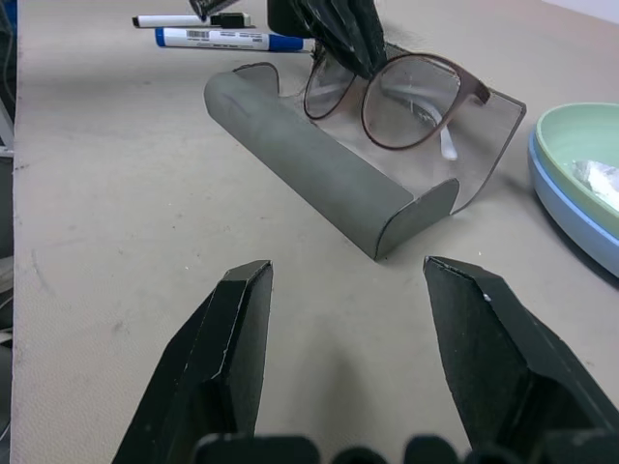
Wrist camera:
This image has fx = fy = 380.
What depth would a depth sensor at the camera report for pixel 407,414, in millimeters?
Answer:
~119 mm.
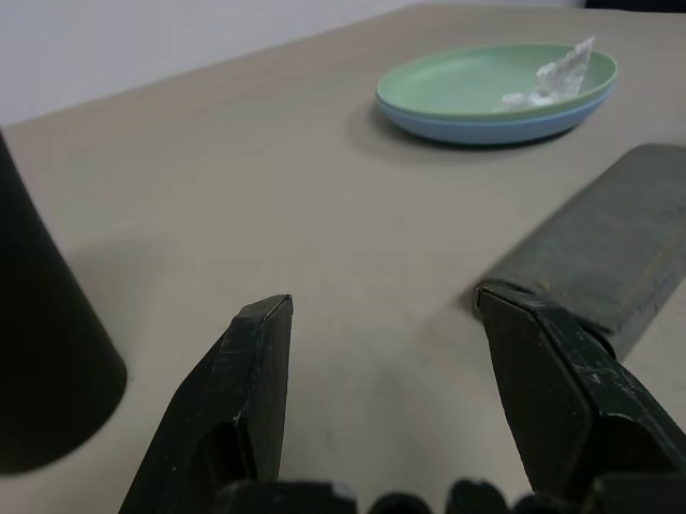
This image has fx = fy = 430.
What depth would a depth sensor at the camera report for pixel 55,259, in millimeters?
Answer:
~147 mm.
